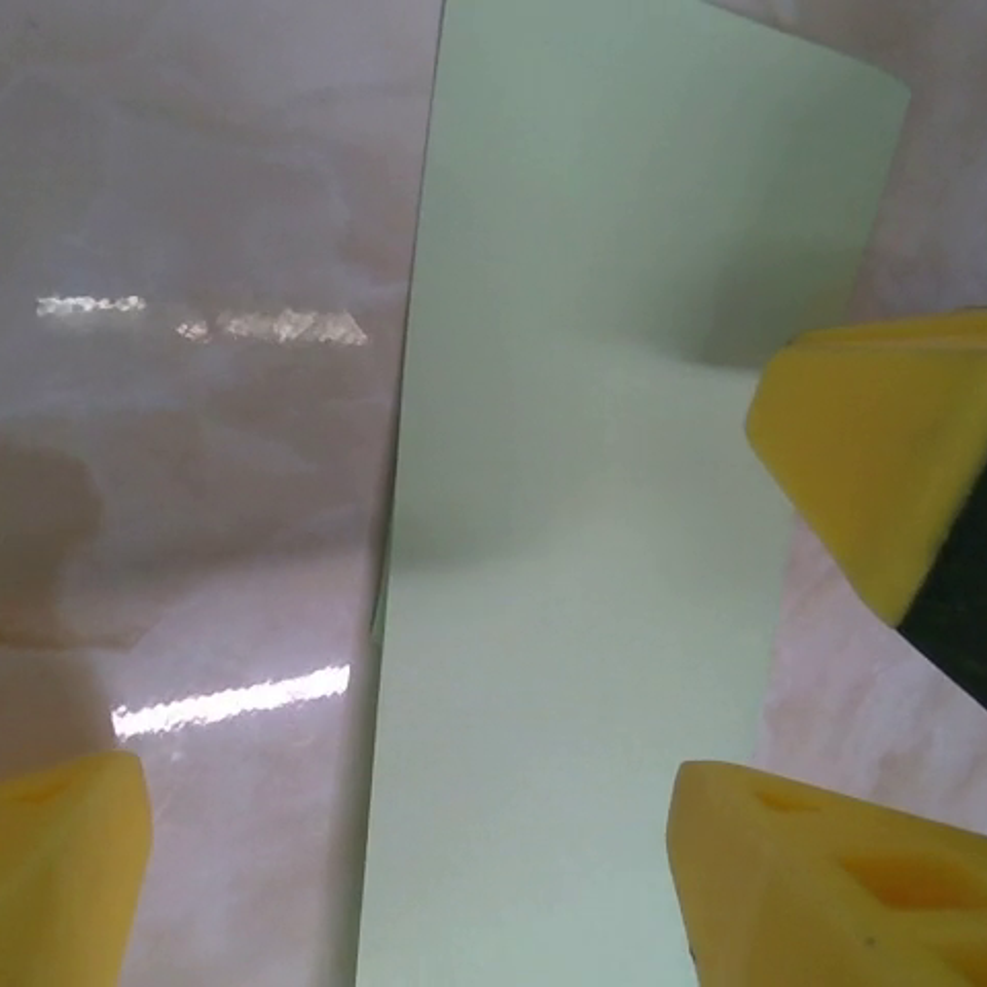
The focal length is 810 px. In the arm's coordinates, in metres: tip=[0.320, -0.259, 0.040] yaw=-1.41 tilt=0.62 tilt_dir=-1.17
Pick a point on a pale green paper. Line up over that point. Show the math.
Pale green paper: at (656, 173)
Where the gripper would land: (306, 695)
Gap right in the image ≈ 0.061 m
Gap up in the image ≈ 0.070 m
Image right, in the arm's axes = (cos(yaw), sin(yaw)) = (cos(-1.41), sin(-1.41)) = (0.160, -0.987)
Image up, in the arm's axes = (-sin(yaw), cos(yaw)) = (0.987, 0.160)
Move = gap right × image right + gap up × image up = 0.061 × (0.160, -0.987) + 0.070 × (0.987, 0.160) = (0.079, -0.049) m
Target = tip + move = (0.320, -0.259) + (0.079, -0.049) = (0.399, -0.308) m
Distance to move = √(0.079² + (-0.049)²) = 0.093 m
Lined up before the move (within 0.02 m)? 0.093 ≥ 0.02, so no
